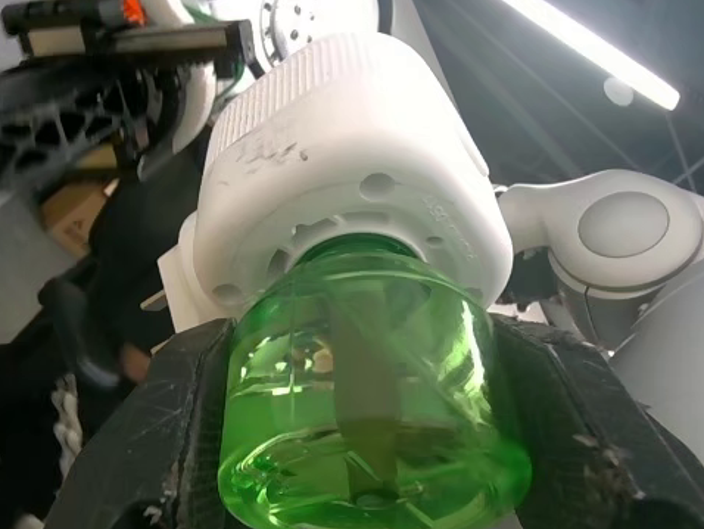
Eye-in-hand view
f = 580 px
Depth reading at the spot at pixel (292, 226) in m? Tell me briefly.
The distance from the camera to the spot at pixel (292, 226) is 0.101 metres.
How much distance separates the camera from the spot at pixel (376, 323) in m? Tell me briefly.
The camera sees the spot at pixel (376, 323) at a depth of 0.080 metres.
I want to know how far the spot at pixel (311, 498) is from the camera. Answer in m. Tell me briefly.
The distance between the lens and the spot at pixel (311, 498) is 0.079 metres.
